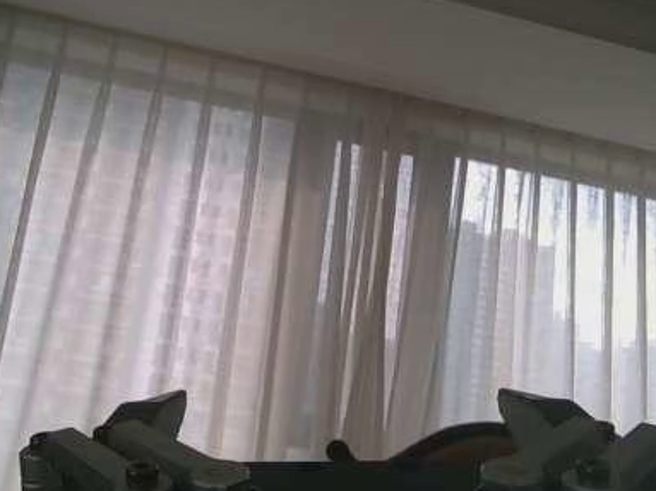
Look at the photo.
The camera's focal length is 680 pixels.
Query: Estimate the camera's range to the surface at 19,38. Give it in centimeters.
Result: 246.4 centimeters.
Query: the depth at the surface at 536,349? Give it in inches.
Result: About 109.8 inches.
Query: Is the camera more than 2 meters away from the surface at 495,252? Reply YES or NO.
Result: YES
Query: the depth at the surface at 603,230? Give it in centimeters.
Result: Its depth is about 297.7 centimeters.
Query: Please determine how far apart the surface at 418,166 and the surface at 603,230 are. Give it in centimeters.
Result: About 88.4 centimeters.
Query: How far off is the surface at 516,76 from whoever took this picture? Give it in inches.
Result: Estimated at 92.0 inches.
